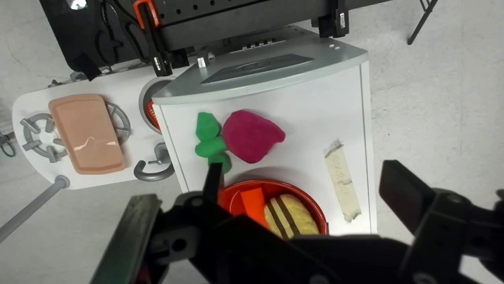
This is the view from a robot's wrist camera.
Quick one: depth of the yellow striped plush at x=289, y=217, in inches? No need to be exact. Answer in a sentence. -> Looking through the camera, the yellow striped plush at x=289, y=217 is about 14 inches away.
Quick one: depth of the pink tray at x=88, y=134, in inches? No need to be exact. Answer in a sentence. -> Looking through the camera, the pink tray at x=88, y=134 is about 30 inches away.
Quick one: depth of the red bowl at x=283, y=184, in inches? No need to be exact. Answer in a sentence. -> Looking through the camera, the red bowl at x=283, y=184 is about 14 inches away.
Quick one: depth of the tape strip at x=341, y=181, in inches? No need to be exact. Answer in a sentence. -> Looking through the camera, the tape strip at x=341, y=181 is about 15 inches away.
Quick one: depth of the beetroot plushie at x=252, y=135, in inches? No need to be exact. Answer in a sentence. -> Looking through the camera, the beetroot plushie at x=252, y=135 is about 12 inches away.
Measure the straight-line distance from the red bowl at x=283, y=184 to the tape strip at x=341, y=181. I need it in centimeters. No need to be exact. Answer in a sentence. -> A straight line from the red bowl at x=283, y=184 to the tape strip at x=341, y=181 would be 8 centimeters long.
